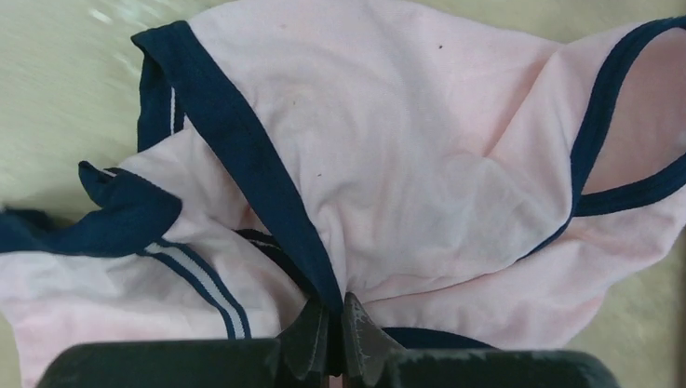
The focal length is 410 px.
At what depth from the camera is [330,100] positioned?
5.49 inches

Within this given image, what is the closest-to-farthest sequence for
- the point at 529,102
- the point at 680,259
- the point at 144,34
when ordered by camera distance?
the point at 144,34 < the point at 529,102 < the point at 680,259

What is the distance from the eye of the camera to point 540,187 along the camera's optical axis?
138 millimetres

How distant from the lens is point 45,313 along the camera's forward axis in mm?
130

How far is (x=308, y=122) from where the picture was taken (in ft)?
0.458

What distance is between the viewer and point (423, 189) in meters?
0.142

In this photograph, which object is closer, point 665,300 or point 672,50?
point 672,50

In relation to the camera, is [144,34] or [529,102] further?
[529,102]

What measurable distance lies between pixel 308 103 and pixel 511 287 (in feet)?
0.332

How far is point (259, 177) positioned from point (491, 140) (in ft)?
0.278

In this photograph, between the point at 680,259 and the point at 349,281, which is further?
the point at 680,259

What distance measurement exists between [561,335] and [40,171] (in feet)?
0.639

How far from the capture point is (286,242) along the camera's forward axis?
0.443 feet

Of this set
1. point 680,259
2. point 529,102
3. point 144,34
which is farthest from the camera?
point 680,259

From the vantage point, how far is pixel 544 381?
31mm

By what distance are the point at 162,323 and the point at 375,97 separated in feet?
0.356

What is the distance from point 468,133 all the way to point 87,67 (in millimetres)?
128

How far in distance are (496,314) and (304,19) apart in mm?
126

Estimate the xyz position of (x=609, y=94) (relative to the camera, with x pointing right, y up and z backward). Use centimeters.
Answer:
(8.6, 3.2, -13.1)

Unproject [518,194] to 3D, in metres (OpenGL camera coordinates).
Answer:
(0.060, 0.000, -0.139)

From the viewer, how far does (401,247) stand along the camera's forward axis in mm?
145

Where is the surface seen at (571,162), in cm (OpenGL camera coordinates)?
(7.8, 1.1, -13.7)

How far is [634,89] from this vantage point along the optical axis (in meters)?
0.149
